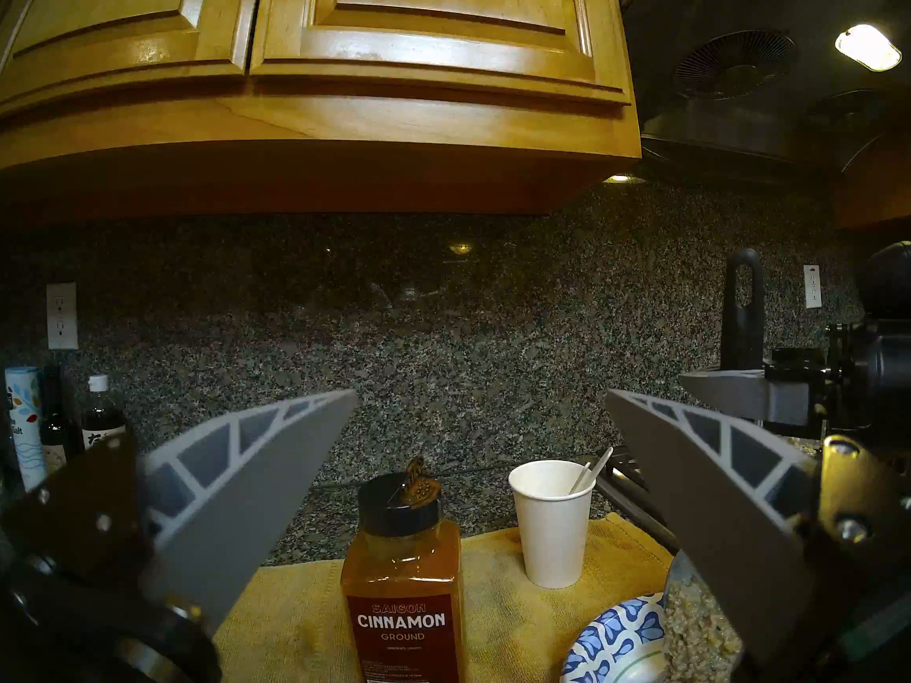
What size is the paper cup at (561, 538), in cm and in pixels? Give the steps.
True size ≈ 12.6 cm
Endpoints: (547, 460), (570, 585)
Size in the image = √((570 - 547)² + (585 - 460)²) = 127 px
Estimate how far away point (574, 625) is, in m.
0.294
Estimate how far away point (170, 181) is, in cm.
42.1
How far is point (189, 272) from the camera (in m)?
0.568
